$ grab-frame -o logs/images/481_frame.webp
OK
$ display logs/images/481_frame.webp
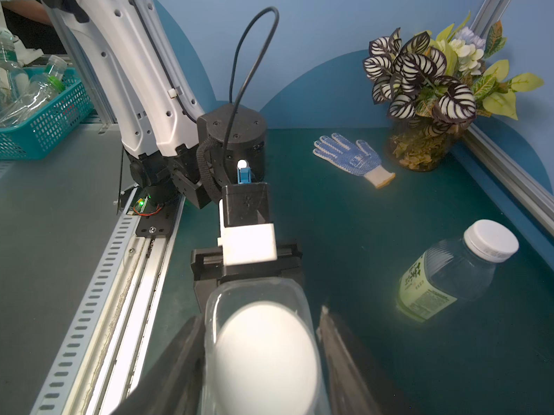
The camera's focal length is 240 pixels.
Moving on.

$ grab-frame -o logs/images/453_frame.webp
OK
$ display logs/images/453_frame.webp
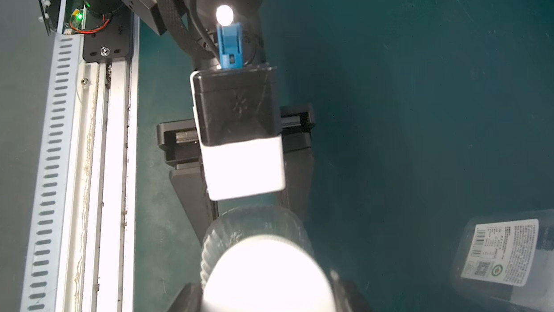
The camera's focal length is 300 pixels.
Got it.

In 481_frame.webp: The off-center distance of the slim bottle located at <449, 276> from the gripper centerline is 22 centimetres to the right.
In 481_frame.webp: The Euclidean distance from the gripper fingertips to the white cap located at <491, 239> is 29 centimetres.
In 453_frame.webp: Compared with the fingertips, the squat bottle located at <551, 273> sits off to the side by 23 centimetres to the right.
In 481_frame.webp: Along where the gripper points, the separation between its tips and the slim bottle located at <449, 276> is 15 centimetres.
